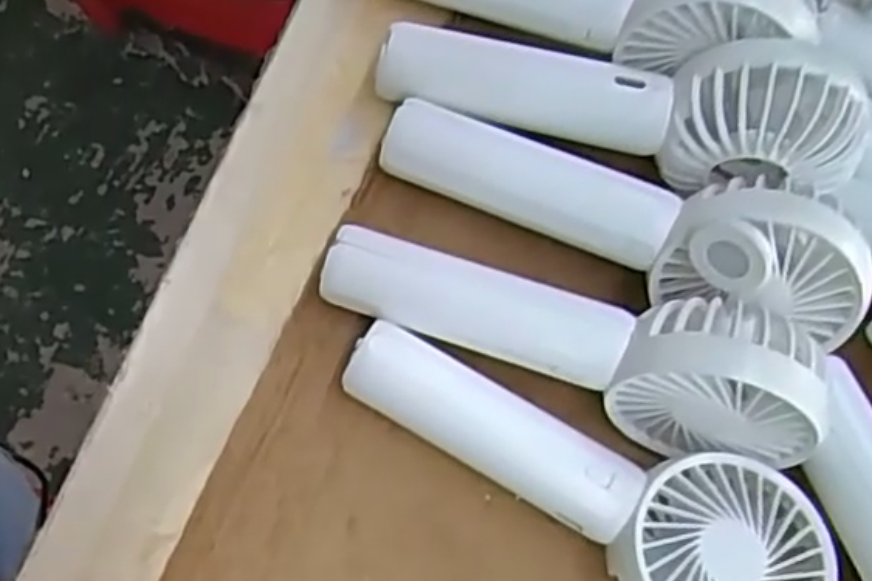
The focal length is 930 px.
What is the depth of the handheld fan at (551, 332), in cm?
26.7
